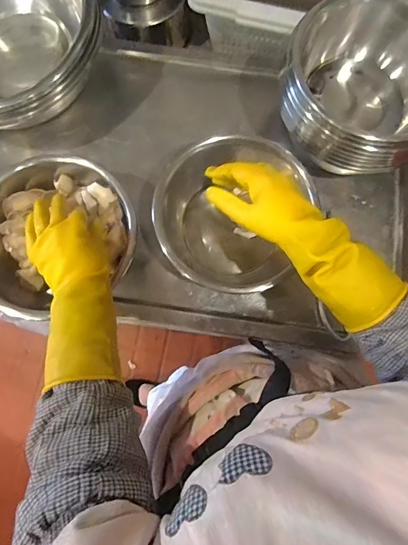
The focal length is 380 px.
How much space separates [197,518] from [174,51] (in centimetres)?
72.4

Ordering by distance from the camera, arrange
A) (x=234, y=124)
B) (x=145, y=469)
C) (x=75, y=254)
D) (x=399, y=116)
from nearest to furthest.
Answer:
(x=145, y=469) < (x=75, y=254) < (x=399, y=116) < (x=234, y=124)

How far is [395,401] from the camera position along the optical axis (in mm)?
262

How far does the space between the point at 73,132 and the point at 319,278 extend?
1.640ft

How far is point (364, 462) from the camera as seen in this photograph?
0.235 metres

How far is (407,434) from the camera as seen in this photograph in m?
0.239

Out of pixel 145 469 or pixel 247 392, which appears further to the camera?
pixel 247 392

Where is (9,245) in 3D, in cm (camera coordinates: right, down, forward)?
(-29.1, -4.1, 56.9)

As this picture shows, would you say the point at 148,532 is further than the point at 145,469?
No

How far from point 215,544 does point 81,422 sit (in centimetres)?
17.0

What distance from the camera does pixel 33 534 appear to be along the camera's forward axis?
29.0 centimetres

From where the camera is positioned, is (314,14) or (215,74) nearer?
(314,14)

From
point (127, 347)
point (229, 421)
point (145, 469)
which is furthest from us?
point (127, 347)

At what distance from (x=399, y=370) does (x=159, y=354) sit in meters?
1.025

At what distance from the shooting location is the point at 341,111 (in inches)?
23.68

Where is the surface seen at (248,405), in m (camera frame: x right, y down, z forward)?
(0.046, 0.137, 0.409)

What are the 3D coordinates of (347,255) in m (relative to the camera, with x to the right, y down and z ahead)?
(0.144, -0.018, 0.384)

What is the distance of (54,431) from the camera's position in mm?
343

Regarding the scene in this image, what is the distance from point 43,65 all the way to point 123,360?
91.4 cm

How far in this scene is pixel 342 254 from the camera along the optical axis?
0.385 meters

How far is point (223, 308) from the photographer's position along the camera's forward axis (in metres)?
0.607

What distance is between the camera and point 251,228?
0.429 m

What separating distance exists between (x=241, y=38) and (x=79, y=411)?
2.610 feet
